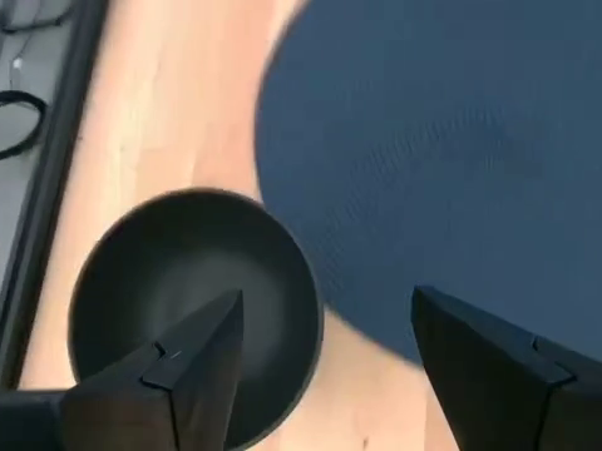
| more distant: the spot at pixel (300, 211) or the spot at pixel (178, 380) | spot at pixel (300, 211) |
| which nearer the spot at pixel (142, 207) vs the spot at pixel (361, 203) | spot at pixel (142, 207) |
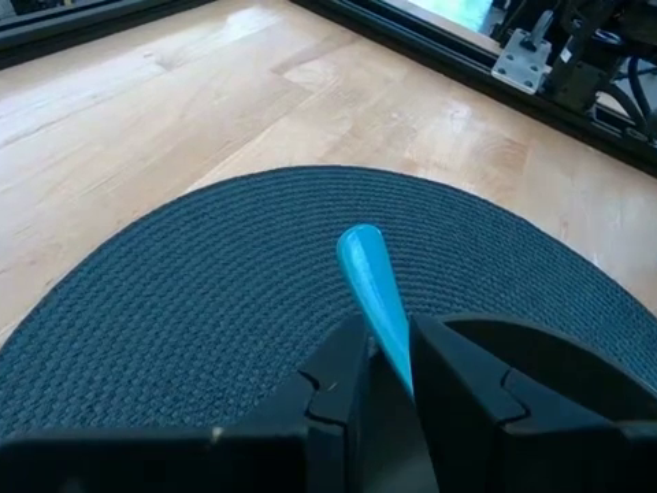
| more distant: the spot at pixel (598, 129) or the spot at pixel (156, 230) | spot at pixel (598, 129) |
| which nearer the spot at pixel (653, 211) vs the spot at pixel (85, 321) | spot at pixel (85, 321) |
